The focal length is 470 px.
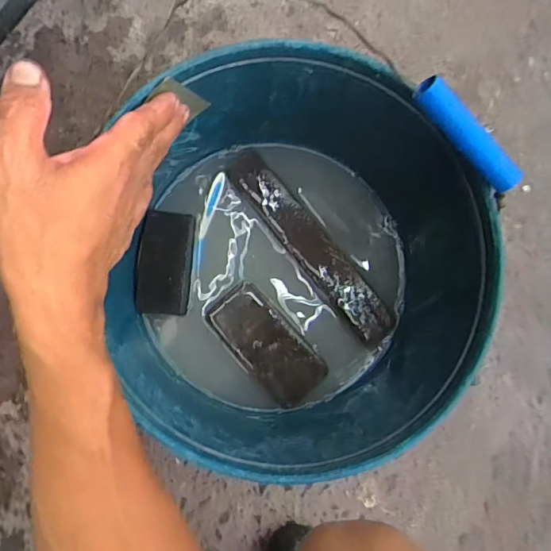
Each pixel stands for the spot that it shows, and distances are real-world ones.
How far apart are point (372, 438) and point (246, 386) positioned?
0.155m

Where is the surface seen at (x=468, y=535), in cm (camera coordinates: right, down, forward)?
(26.5, 35.9, 64.8)

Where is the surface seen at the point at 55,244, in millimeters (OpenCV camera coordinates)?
(-117, -17, 249)

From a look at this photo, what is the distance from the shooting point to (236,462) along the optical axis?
0.319 meters

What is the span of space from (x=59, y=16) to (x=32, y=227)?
0.562 meters

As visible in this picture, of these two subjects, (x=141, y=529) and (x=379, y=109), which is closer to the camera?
(x=141, y=529)

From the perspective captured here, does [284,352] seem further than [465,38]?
No

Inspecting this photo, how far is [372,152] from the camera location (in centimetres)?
45.1

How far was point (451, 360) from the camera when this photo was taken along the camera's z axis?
1.263 ft

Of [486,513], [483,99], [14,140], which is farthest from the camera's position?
[483,99]

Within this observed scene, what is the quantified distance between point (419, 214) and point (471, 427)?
1.275ft

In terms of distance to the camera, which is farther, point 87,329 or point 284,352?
point 284,352

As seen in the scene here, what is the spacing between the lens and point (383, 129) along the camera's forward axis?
416 mm

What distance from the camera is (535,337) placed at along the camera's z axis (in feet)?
2.069

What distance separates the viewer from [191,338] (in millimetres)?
465

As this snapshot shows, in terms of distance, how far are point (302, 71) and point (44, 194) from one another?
0.220m

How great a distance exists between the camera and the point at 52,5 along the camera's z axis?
657 millimetres

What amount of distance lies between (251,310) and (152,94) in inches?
8.88

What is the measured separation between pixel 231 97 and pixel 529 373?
22.49 inches

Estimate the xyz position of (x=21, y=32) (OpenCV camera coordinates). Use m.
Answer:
(-0.349, -0.335, 0.648)

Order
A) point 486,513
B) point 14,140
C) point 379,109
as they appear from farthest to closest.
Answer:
point 486,513, point 379,109, point 14,140

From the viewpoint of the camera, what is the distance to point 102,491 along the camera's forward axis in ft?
0.865

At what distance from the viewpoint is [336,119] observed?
0.438m
